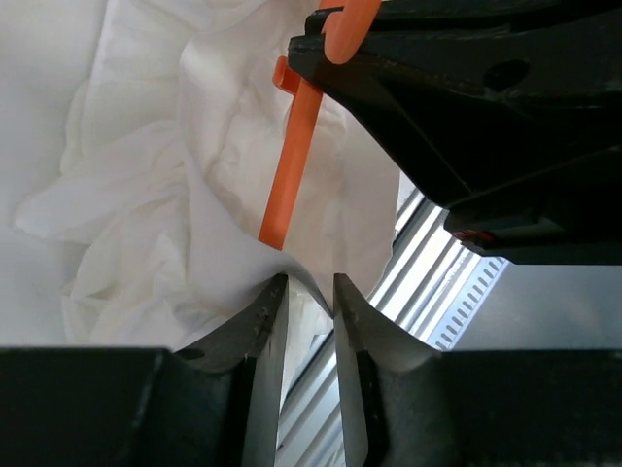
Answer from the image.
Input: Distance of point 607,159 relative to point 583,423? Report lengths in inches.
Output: I get 2.6in.
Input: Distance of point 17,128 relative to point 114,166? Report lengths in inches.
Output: I get 2.7in.
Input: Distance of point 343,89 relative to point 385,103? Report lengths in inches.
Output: I get 0.6in.
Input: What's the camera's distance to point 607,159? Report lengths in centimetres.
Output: About 7.5cm from the camera.
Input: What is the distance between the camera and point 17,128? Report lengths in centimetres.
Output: Maybe 27.0cm.
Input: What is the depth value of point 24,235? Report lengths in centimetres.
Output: Somewhere near 27.8cm.
